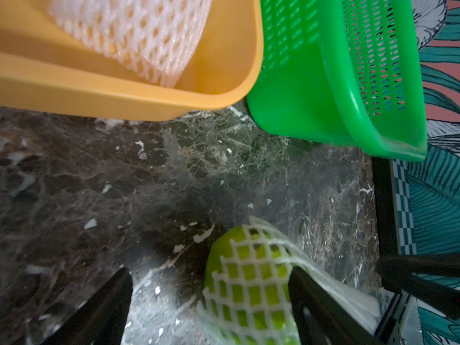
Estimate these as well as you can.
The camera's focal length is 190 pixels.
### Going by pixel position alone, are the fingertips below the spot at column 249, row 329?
No

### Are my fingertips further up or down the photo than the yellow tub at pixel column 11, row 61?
Down

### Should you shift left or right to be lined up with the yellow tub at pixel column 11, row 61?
left

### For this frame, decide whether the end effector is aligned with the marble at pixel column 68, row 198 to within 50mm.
No

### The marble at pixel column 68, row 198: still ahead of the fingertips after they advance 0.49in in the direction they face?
Yes

